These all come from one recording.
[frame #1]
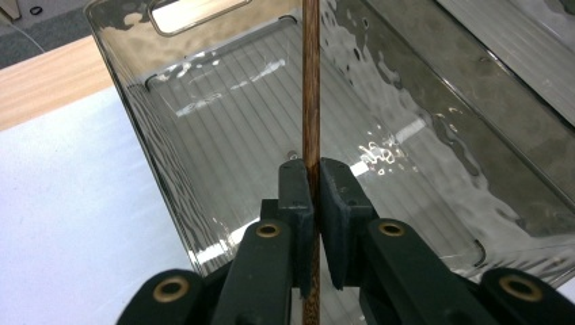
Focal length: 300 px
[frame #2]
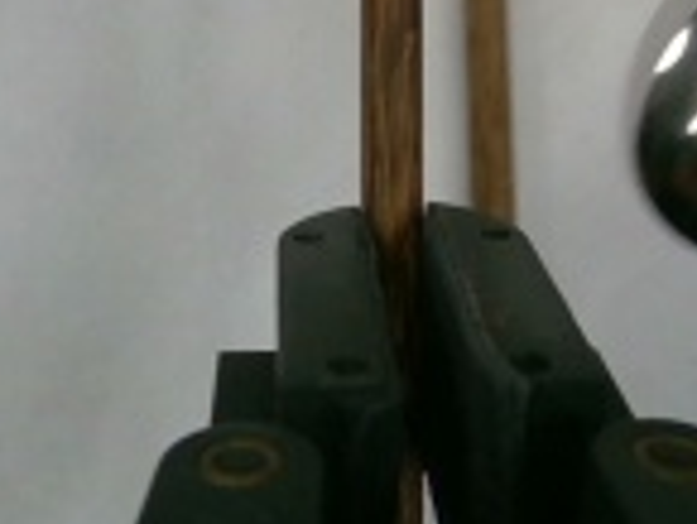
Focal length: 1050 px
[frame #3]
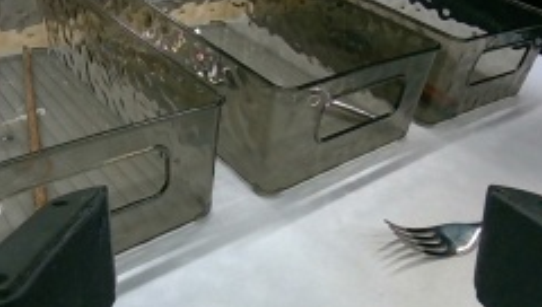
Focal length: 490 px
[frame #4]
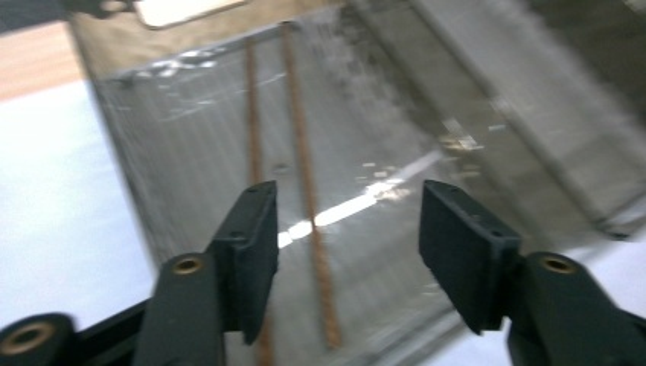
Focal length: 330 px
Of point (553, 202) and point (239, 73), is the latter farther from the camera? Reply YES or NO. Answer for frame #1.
YES.
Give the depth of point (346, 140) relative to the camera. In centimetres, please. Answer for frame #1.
22.4
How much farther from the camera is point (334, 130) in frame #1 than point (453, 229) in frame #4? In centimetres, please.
14.2
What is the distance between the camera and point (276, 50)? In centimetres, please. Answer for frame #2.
15.5
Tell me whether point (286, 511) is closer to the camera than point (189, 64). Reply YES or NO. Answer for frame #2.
YES.
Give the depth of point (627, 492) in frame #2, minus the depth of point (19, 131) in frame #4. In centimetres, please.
-16.4
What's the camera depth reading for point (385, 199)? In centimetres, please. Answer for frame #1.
20.5
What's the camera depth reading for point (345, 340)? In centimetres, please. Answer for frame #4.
19.2
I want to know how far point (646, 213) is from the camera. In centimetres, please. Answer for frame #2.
15.7
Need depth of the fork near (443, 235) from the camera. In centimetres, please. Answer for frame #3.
29.3
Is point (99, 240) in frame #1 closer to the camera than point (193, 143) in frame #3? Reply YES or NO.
YES.
